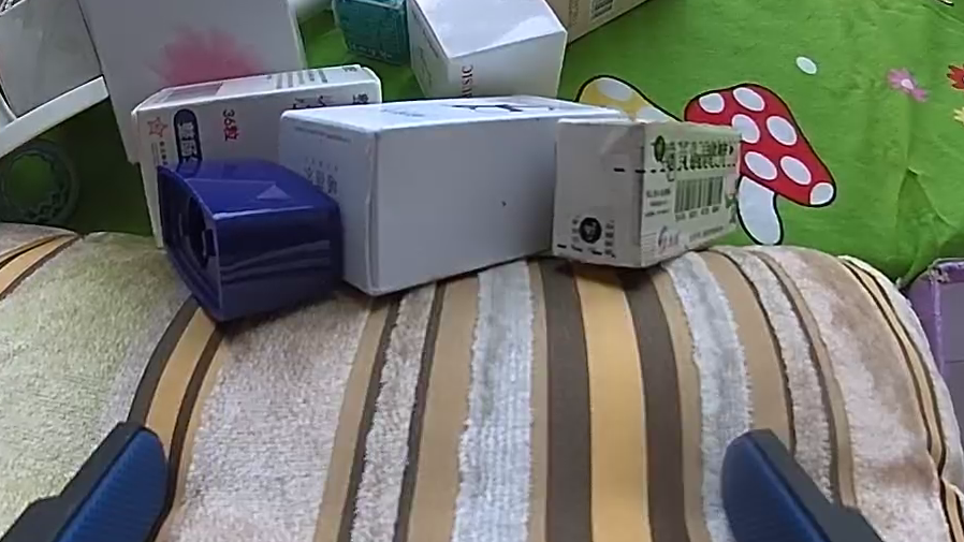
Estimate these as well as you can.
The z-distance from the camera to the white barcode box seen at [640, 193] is 14 centimetres.
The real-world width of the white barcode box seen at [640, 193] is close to 3 centimetres.
